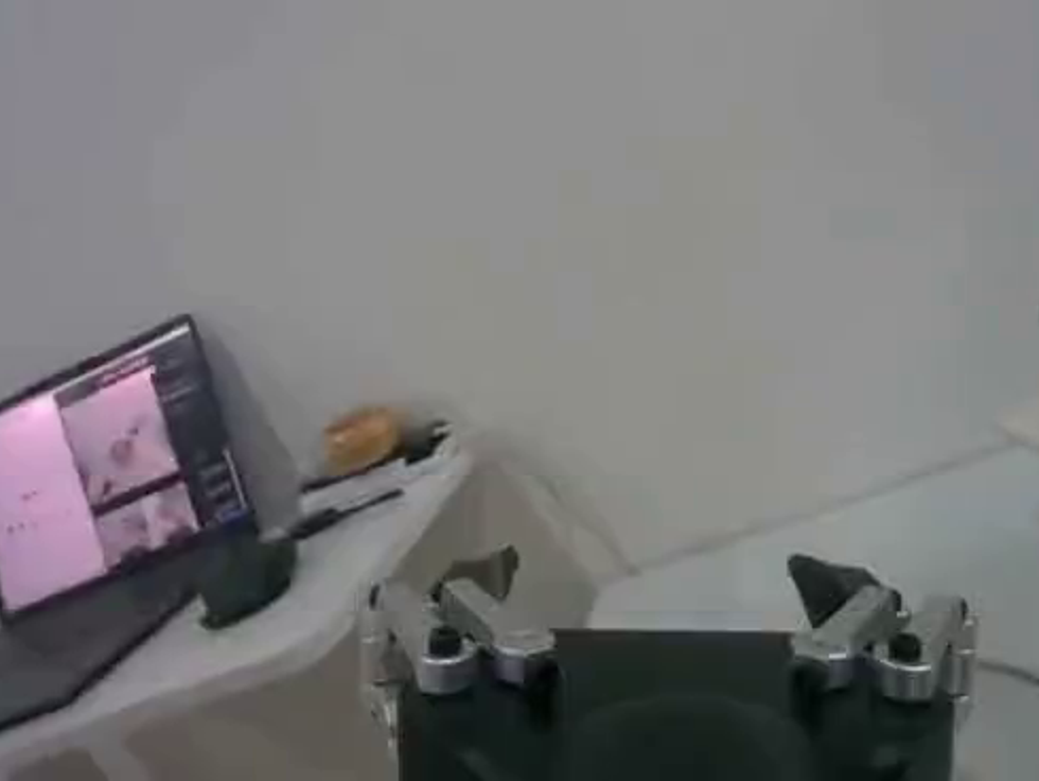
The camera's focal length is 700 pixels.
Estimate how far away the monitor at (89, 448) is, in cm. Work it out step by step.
True span ≈ 23.3 cm
Endpoints: (62, 375), (133, 566)
Span in the image = sqrt((133 - 62)^2 + (566 - 375)^2) = 204 px
Distance = focal length * true span / span in the image = 700 * 23.3 / 204 = 80.0 cm
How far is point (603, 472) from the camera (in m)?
0.741
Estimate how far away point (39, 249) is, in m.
0.764
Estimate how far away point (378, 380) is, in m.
0.749
